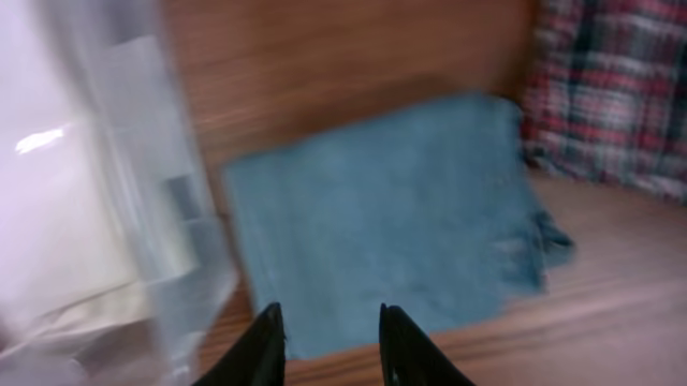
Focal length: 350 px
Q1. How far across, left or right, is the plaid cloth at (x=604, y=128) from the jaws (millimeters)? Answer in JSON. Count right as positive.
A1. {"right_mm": 196}

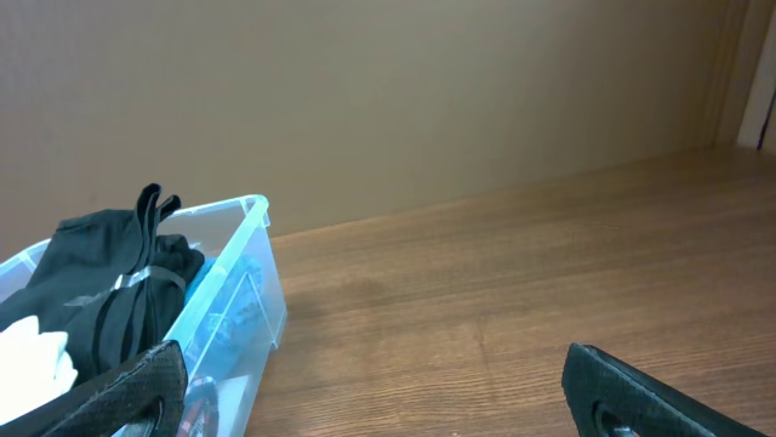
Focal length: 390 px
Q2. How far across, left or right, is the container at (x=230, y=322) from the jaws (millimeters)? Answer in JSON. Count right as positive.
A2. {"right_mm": -122}

